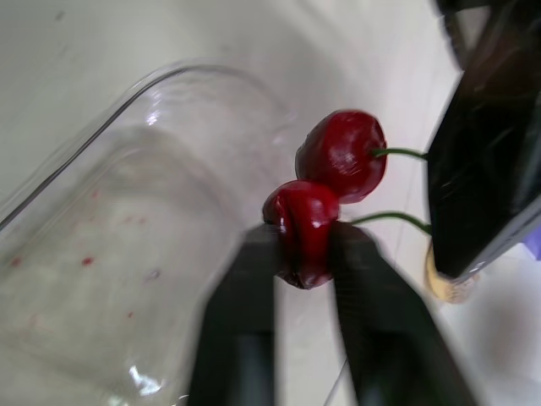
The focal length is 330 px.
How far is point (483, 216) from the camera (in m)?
0.07
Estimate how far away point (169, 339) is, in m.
0.18
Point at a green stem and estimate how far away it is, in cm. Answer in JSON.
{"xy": [387, 151], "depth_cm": 10.3}
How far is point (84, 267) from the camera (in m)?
0.15
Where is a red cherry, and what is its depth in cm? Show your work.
Position in the image: (335, 156)
Edges: (309, 132), (383, 174)
Apparent size = √((383 - 309)² + (174 - 132)²) = 85 px
Real size ≈ 2.7 cm
Distance from the camera = focal length × real size / apparent size = 330 × 2.7 / 85 = 10.5 cm
